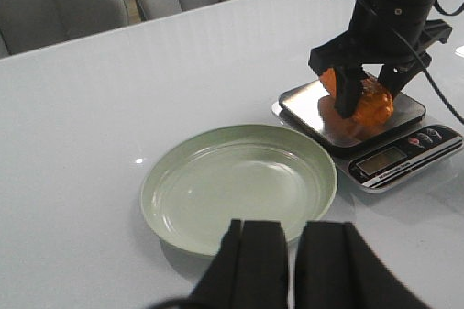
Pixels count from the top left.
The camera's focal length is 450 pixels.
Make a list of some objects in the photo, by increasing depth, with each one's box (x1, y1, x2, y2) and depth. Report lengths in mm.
- green plate: [141, 125, 337, 256], 470 mm
- digital kitchen scale: [272, 81, 464, 193], 481 mm

